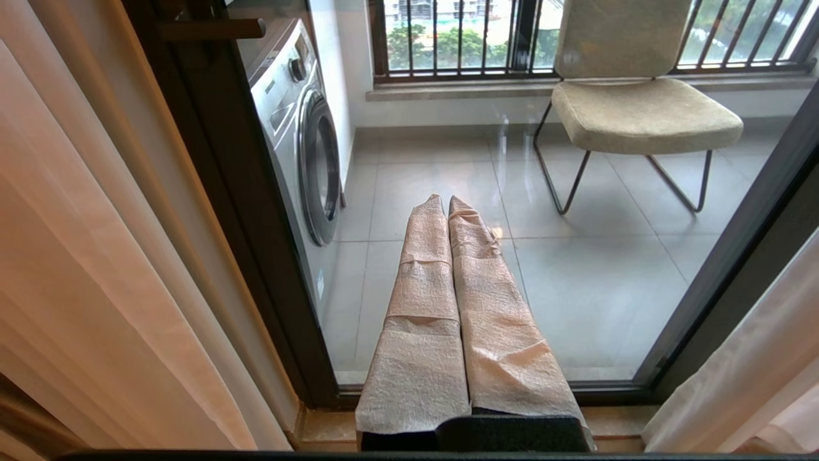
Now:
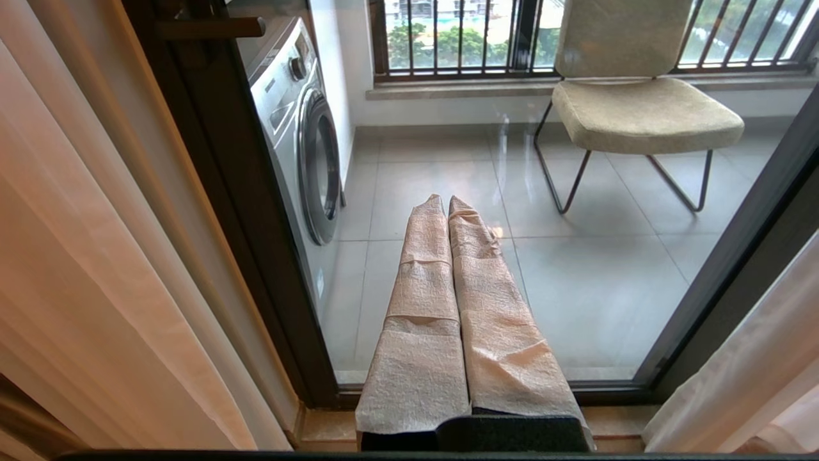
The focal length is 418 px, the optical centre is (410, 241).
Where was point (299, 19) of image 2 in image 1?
[299, 20]
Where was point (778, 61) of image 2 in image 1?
[777, 62]
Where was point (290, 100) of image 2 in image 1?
[290, 101]
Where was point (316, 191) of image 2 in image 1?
[316, 191]
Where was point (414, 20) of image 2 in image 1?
[414, 22]
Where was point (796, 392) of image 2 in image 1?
[795, 391]
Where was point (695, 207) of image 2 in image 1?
[694, 208]
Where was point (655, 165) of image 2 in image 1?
[654, 166]
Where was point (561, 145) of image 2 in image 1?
[560, 146]
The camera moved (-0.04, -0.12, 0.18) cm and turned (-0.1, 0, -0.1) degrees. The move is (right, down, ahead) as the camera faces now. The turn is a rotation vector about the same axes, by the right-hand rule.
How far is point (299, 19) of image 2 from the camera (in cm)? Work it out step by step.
Same point in image 1: (299, 20)
Lens distortion: small
Corrected for the turn = (299, 20) rotated by (0.1, 0, 0.1) degrees = (299, 19)
Parallax in x = 299 - 299 = 0 px, too small to triangulate
Depth by eye ≈ 120.1 cm
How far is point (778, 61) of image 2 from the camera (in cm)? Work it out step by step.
Same point in image 1: (777, 62)
Lens distortion: small
Corrected for the turn = (777, 62) rotated by (0.1, 0, 0.1) degrees = (778, 62)
Parallax in y = 62 - 61 = 1 px, too small to triangulate
Depth by eye ≈ 184.0 cm
